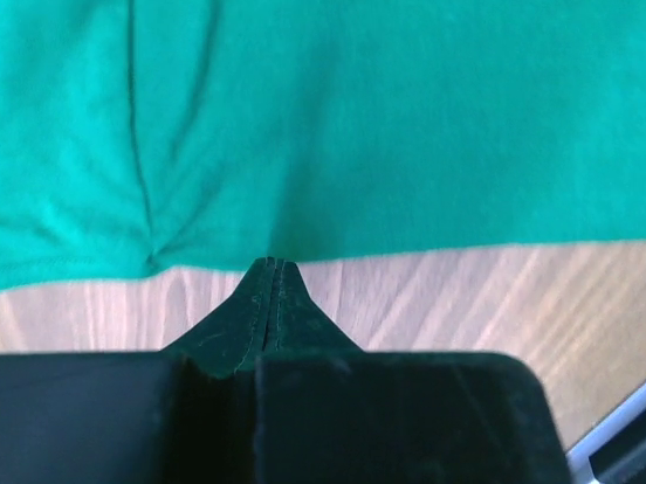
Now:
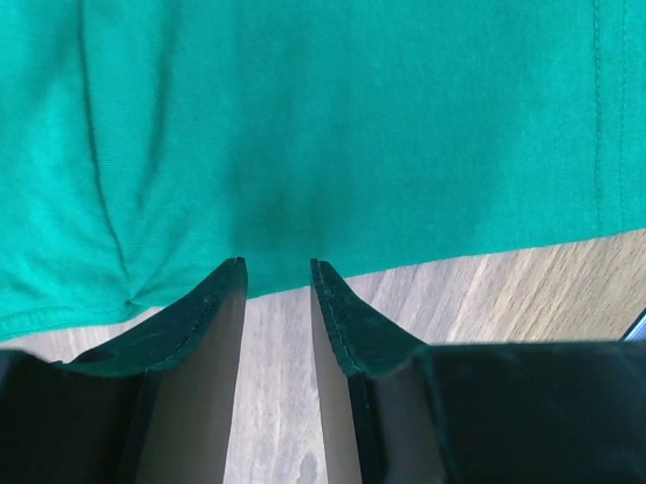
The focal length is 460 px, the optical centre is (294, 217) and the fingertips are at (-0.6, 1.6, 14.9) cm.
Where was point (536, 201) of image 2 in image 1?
[606, 190]
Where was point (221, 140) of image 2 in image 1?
[269, 90]
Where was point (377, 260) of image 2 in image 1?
[418, 238]
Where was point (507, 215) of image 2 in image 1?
[570, 203]
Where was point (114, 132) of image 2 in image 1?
[155, 72]
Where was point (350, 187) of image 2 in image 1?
[401, 155]
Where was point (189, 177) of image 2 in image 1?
[229, 127]
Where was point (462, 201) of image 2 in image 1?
[523, 183]
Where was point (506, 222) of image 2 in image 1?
[568, 211]
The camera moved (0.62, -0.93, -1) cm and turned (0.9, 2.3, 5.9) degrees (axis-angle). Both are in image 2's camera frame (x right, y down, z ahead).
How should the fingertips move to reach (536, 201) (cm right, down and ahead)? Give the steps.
Match in image 1: (606, 190)
Lens distortion: small
Corrected for the turn = (606, 190) rotated by (-0.9, -2.3, -5.9) degrees = (575, 168)
Shift in x = 575 − 536 = 39 px
Pixels from centre = 575 − 294 = 281 px
Depth = (focal length × move right − pixels from centre × move ahead) ÷ shift = (460 × 0.62 − 281 × (-1)) ÷ 39 = (285.2 − (-281)) ÷ 39 = 566.2 ÷ 39 = 14.5 cm
Right of the camera = (x − centre x) × depth ÷ focal length = (536 − 294) × 14.5 ÷ 460 = 7.6 cm
Down from the camera = (y − centre y) × depth ÷ focal length = (201 − 217) × 14.5 ÷ 460 = -0.5 cm
Offset = (right, down, depth) − fingertips = (7.6, -0.5, 14.5) − (-0.6, 1.6, 14.9) = (8.2, -2.1, -0.4) cm
Would the fingertips close on that exact spot? no
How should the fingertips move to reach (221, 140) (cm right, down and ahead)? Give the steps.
Match in image 1: (269, 90)
Lens distortion: small
Corrected for the turn = (269, 90) rotated by (-0.9, -2.3, -5.9) degrees = (238, 101)
Shift in y = 101 − 140 = -39 px
Pixels from centre = 101 − 217 = -116 px
Depth = (focal length × move down − pixels from centre × move ahead) ÷ shift = (460 × (-0.93) − (-116) × (-1)) ÷ (-39) = (-427.8 − 116) ÷ (-39) = -543.8 ÷ (-39) = 13.9 cm
Right of the camera = (x − centre x) × depth ÷ focal length = (221 − 294) × 13.9 ÷ 460 = -2.2 cm
Down from the camera = (y − centre y) × depth ÷ focal length = (140 − 217) × 13.9 ÷ 460 = -2.3 cm
Offset = (right, down, depth) − fingertips = (-2.2, -2.3, 13.9) − (-0.6, 1.6, 14.9) = (-1.6, -3.9, -1.0) cm
Would the fingertips close on that exact spot? no
